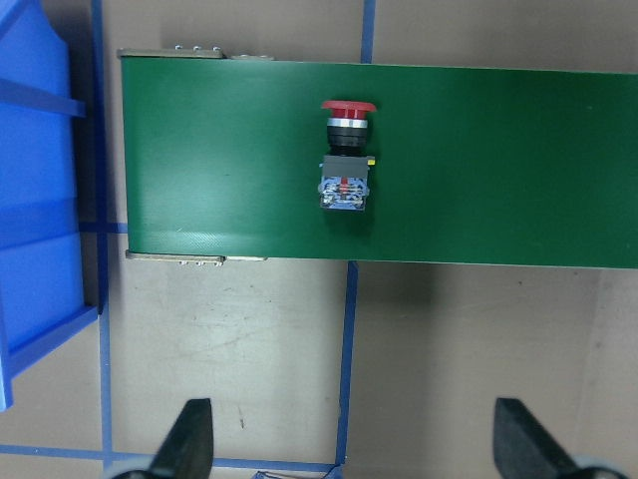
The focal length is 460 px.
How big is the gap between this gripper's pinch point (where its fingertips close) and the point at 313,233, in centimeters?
21.6

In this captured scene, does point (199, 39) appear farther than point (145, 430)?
No

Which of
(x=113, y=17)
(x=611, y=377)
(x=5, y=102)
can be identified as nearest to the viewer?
(x=5, y=102)

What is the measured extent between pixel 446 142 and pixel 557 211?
0.103 meters

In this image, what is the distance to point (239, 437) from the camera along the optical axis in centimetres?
46.0

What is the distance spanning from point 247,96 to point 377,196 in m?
0.125

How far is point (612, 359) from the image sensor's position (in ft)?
1.466

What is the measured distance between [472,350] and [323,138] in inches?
9.91

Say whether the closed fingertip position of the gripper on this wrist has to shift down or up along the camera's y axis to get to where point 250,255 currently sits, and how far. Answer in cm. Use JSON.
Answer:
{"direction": "up", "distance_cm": 4.5}

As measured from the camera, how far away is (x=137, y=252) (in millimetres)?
367

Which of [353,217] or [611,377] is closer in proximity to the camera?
[353,217]

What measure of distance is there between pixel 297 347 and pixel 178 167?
20.3 centimetres

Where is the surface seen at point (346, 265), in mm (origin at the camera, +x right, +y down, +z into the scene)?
(22, 26, 433)

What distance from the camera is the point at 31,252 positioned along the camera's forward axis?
35.1cm

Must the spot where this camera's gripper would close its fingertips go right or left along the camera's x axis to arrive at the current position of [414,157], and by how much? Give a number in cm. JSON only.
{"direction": "right", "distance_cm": 5.8}

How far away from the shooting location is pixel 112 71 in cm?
40.5

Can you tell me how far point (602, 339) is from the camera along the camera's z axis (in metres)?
0.444

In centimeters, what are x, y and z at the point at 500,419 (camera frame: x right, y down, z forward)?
(5.5, 5.6, 14.2)

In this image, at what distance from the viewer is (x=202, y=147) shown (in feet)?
1.165

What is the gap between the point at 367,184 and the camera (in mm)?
338

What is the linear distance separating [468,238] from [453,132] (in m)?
0.083

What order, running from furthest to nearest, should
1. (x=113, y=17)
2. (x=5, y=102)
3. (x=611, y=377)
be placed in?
(x=611, y=377)
(x=113, y=17)
(x=5, y=102)

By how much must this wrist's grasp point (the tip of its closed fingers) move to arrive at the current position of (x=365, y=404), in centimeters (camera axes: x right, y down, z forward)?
(3.0, 10.5, 29.4)

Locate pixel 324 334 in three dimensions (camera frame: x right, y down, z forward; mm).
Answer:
(1, 92, 443)

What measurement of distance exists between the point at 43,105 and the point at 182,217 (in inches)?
5.16

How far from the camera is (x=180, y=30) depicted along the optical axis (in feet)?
1.312

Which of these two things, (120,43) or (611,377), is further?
(611,377)
